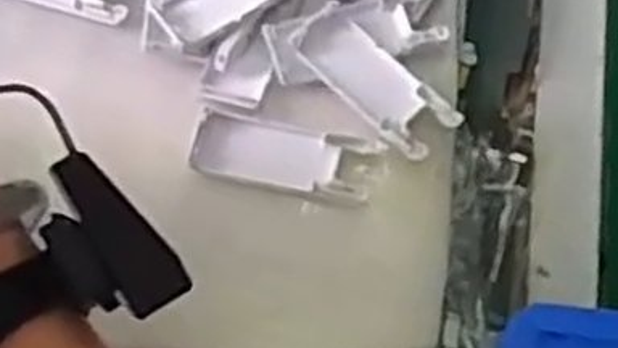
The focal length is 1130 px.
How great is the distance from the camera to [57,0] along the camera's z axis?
690 mm

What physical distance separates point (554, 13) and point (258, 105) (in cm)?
19.3

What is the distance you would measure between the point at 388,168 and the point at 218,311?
124mm

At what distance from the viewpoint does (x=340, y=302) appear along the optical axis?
24.43 inches

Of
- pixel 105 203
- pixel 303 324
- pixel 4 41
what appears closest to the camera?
pixel 105 203

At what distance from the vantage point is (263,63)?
0.67 meters

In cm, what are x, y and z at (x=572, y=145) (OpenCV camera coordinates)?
(15.5, -1.7, 65.7)

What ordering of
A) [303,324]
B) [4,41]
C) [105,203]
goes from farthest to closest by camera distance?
[4,41] > [303,324] > [105,203]

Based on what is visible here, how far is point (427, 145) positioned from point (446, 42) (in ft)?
0.26

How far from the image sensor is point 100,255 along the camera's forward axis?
0.45 meters

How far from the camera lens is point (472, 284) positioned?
0.64m

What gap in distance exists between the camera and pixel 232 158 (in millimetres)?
641

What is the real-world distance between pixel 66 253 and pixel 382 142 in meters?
0.24

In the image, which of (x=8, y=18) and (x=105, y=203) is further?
(x=8, y=18)

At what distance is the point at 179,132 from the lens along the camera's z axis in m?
0.65

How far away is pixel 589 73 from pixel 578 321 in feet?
0.60

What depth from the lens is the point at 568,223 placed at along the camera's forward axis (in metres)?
0.65

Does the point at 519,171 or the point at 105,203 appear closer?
the point at 105,203

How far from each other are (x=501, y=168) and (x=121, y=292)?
10.69 inches

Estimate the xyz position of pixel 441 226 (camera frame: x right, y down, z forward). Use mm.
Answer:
(75, 29, 631)

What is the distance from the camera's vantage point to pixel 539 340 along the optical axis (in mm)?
558

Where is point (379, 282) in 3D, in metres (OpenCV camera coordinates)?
(0.039, 0.060, 0.622)

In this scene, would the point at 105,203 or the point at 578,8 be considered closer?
the point at 105,203
